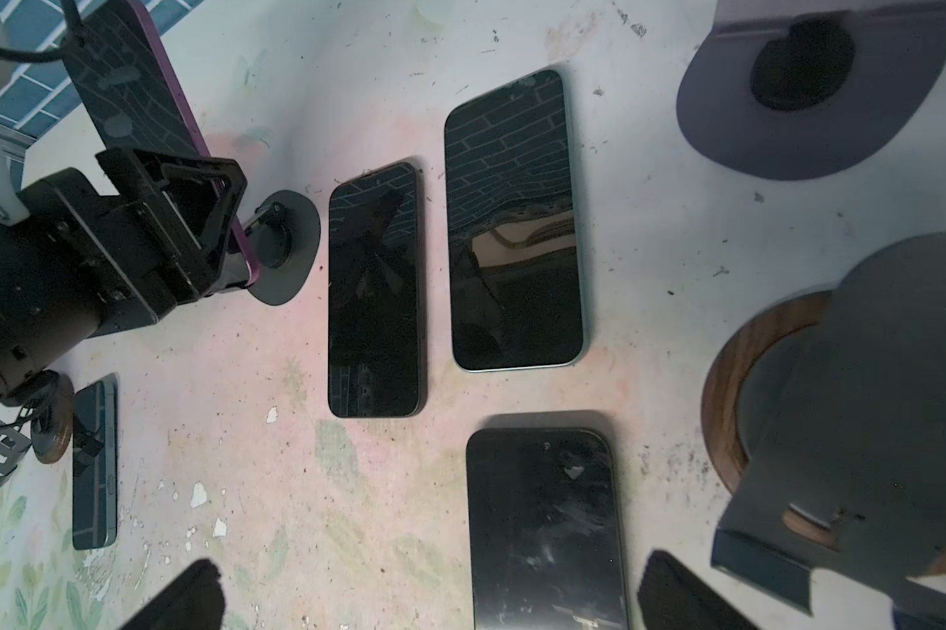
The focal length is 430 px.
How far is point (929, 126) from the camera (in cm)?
15.9
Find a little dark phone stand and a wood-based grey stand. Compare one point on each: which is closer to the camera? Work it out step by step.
Little dark phone stand: pixel (289, 250), depth ≈ 32.5 cm
Wood-based grey stand: pixel (860, 396), depth ≈ 10.4 cm
Depths: 10.4 < 32.5
Closer: wood-based grey stand
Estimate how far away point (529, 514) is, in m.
0.203
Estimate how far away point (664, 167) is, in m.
0.202
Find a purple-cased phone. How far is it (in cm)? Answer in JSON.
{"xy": [135, 78], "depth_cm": 22.9}
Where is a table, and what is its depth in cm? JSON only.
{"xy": [266, 474], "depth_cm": 30.9}
